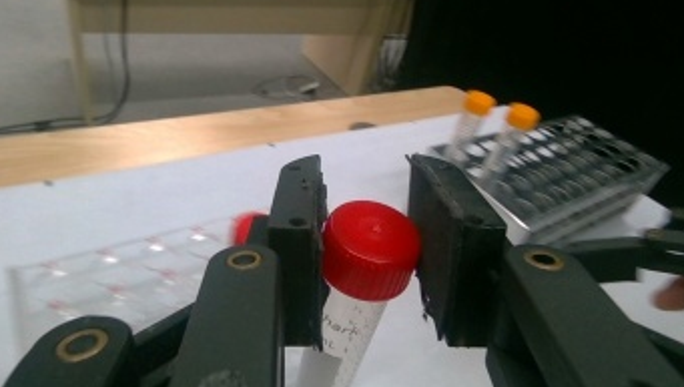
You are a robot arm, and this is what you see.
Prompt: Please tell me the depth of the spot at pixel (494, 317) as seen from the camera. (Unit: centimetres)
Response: 7.9 cm

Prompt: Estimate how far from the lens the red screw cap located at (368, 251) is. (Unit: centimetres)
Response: 9.2 cm

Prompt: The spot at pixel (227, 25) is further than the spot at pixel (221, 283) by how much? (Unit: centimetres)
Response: 146.0 cm

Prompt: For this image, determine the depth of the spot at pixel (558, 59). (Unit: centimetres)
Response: 118.8 cm

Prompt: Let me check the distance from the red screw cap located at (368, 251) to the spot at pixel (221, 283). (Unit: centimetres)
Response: 3.5 cm

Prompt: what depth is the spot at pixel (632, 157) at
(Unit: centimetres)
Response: 44.0 cm

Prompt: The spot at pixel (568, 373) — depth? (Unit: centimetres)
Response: 5.3 cm

